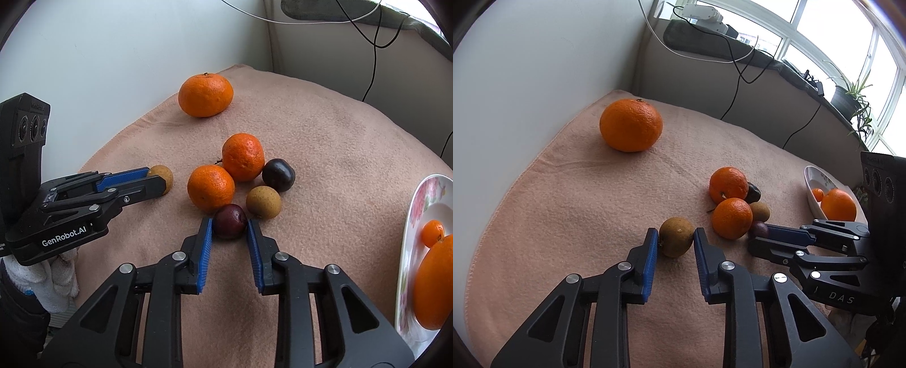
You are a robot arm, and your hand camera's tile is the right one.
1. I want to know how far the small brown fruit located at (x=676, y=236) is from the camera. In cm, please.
11.2 centimetres.
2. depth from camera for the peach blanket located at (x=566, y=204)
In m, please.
0.123 metres.
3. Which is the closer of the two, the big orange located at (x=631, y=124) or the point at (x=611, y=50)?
The big orange located at (x=631, y=124).
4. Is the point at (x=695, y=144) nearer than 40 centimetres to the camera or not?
Yes.
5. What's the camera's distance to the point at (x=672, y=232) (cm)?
11.3 centimetres.
